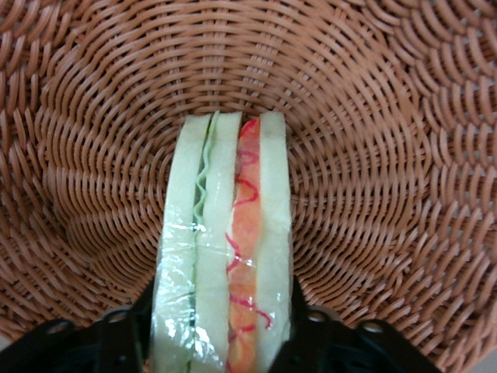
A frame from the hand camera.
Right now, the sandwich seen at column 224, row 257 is 6 cm from the gripper tips.
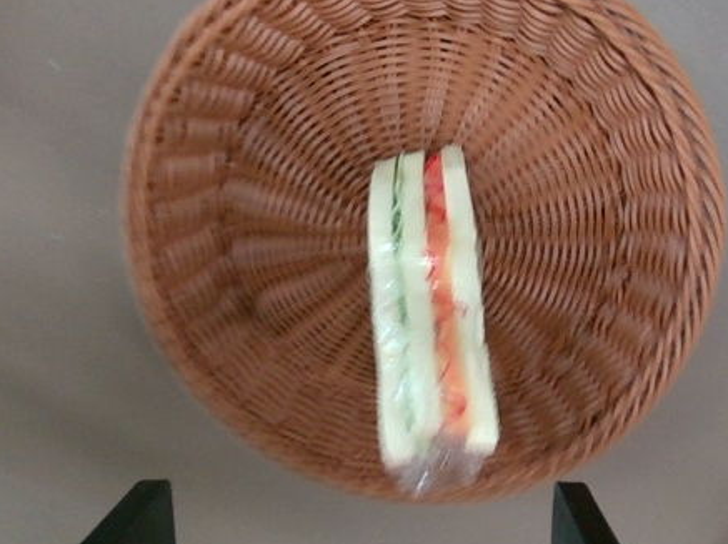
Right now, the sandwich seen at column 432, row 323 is 13 cm from the gripper tips.
